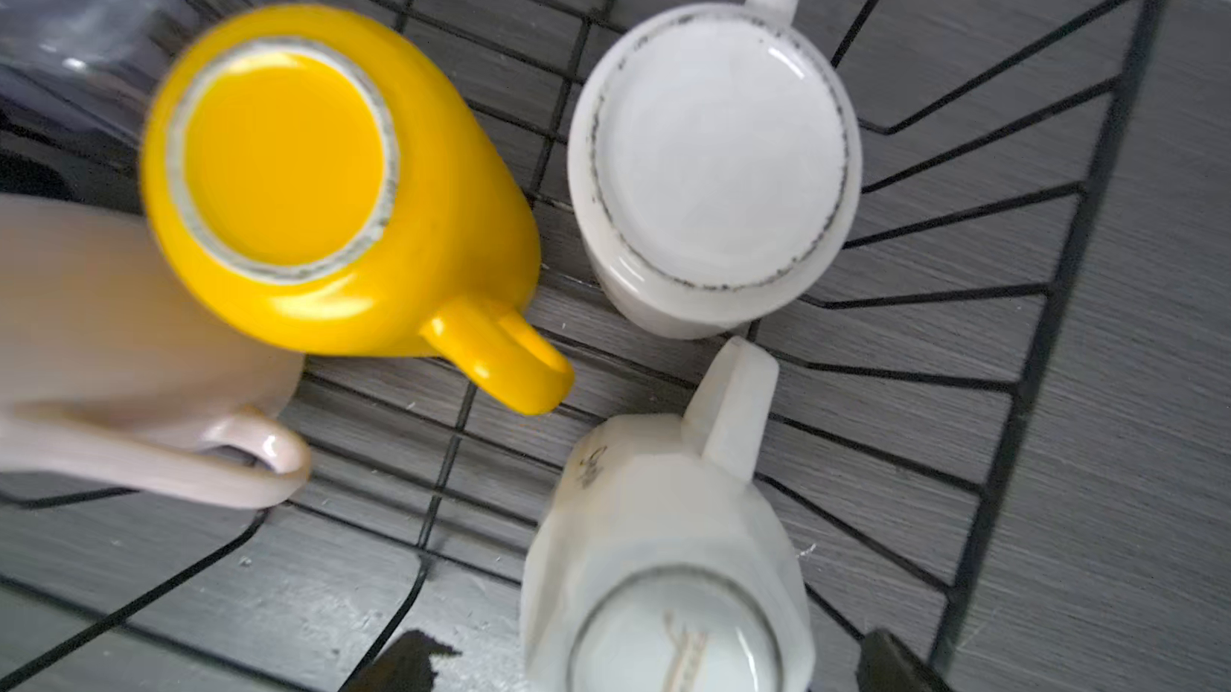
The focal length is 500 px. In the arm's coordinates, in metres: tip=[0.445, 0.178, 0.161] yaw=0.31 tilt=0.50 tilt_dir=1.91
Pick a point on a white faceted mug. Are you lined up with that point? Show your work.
White faceted mug: pixel (662, 613)
Where the gripper would land: (643, 630)
Gap right in the image ≈ 0.004 m
Gap up in the image ≈ 0.004 m
Image right, in the arm's axes = (cos(yaw), sin(yaw)) = (cos(0.31), sin(0.31)) = (0.952, 0.305)
Image up, in the arm's axes = (-sin(yaw), cos(yaw)) = (-0.305, 0.952)
Move = gap right × image right + gap up × image up = 0.004 × (0.952, 0.305) + 0.004 × (-0.305, 0.952) = (0.003, 0.005) m
New position = tip + move = (0.445, 0.178) + (0.003, 0.005) = (0.448, 0.183) m
Length of the move = √(0.003² + 0.005²) = 0.006 m
Lined up (within 0.02 m)? 0.006 < 0.02, so yes
